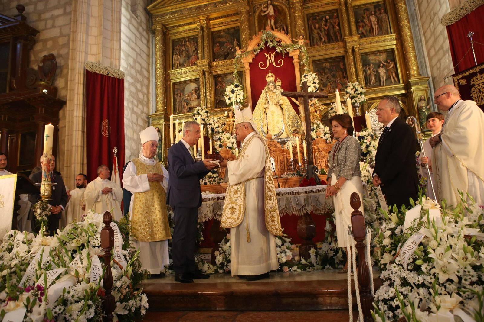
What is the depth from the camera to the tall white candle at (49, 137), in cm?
283.8
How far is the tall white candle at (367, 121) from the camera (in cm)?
535.2
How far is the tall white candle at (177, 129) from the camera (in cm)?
597.1
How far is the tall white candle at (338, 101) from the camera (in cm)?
513.3
